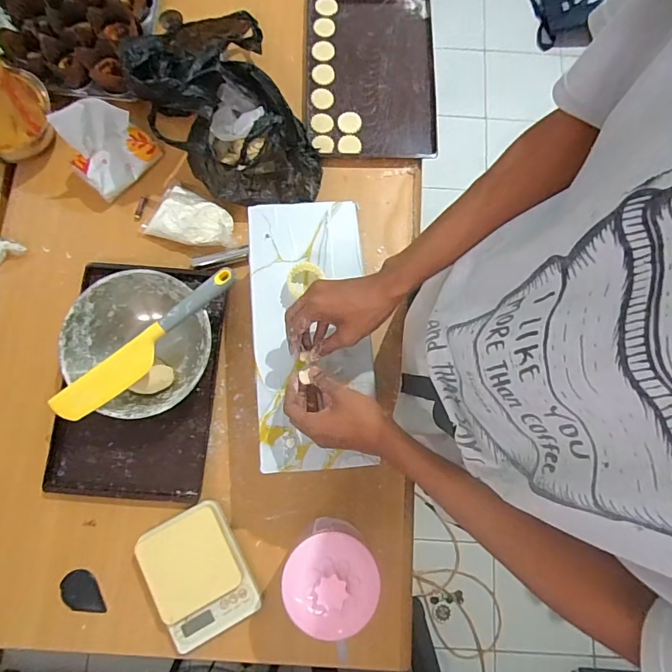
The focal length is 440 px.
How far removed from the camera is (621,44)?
30.9 cm

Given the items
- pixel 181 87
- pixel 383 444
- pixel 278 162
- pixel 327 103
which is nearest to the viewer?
pixel 383 444

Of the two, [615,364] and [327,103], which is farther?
[327,103]

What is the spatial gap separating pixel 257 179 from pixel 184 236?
157 mm

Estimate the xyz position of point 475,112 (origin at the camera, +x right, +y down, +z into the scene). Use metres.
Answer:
(0.533, -0.851, 1.685)

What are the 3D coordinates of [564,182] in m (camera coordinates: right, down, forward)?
(0.212, -0.143, 0.411)

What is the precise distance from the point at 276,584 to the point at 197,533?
0.143 metres

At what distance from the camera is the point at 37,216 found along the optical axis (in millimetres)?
767

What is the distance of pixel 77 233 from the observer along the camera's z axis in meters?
0.770

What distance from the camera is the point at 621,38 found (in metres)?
0.306

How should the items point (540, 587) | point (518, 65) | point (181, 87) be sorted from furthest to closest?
point (518, 65), point (181, 87), point (540, 587)

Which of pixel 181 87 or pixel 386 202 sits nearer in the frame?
pixel 181 87

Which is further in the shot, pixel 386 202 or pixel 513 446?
pixel 386 202

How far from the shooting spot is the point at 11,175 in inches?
29.81

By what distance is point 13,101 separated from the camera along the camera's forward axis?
0.725 meters

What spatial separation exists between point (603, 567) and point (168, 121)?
0.882 metres

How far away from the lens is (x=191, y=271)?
2.474 feet

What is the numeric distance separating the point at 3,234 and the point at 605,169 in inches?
34.28

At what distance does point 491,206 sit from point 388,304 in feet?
0.470

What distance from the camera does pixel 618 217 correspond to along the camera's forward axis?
239mm

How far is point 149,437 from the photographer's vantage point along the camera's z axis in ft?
2.333

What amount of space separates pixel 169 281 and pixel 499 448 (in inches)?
20.61

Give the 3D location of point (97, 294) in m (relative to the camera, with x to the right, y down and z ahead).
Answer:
(-0.363, -0.063, 0.672)
